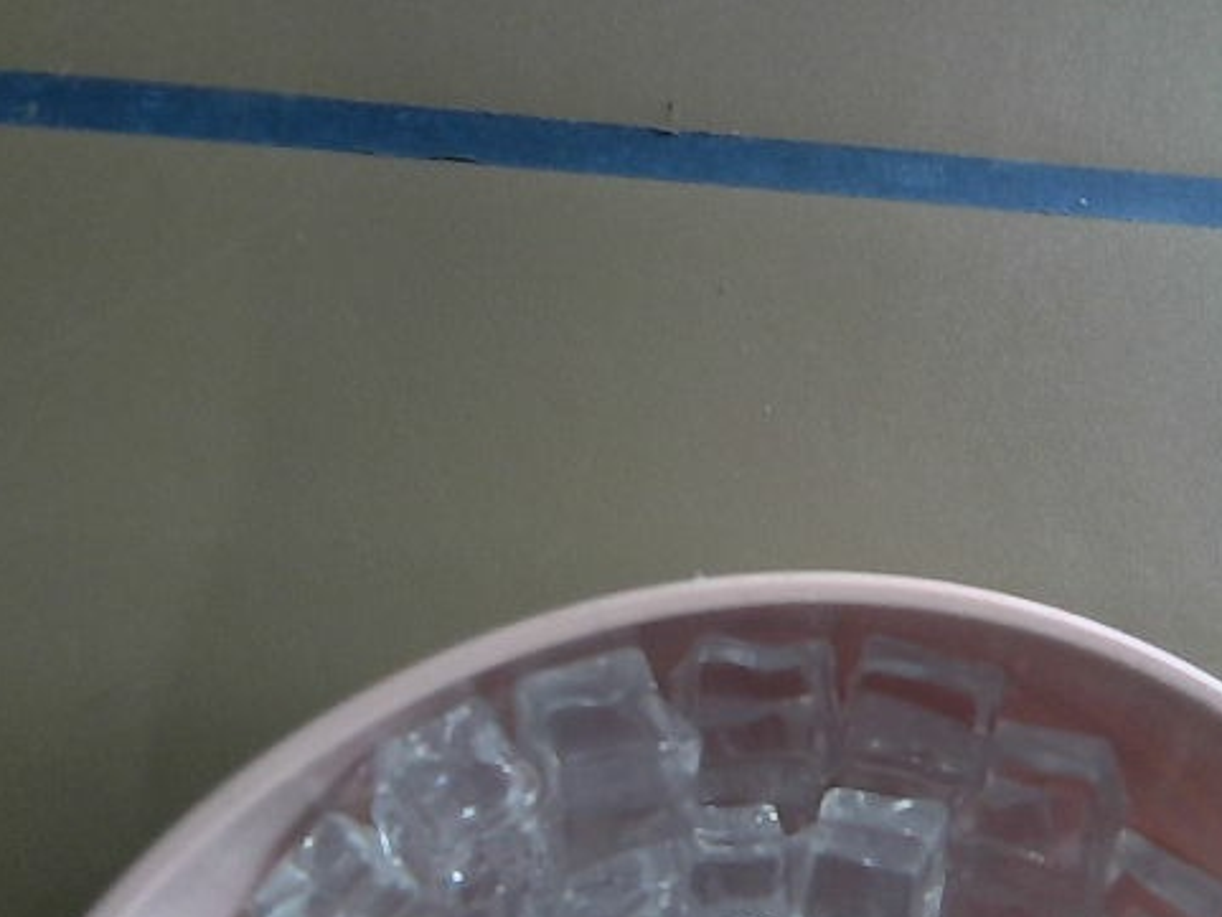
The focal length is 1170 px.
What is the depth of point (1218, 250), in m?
0.244
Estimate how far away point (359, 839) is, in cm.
17.2
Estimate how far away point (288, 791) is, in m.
0.162
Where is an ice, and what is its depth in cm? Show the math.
Position in the image: (1032, 836)
Endpoints: (954, 827), (1110, 854)
Size in the image = sqrt((1110 - 954)^2 + (854 - 827)^2) = 158 px
Actual size ≈ 2.6 cm
Distance = focal length * actual size / size in the image = 1170 * 2.6 / 158 = 19.3 cm
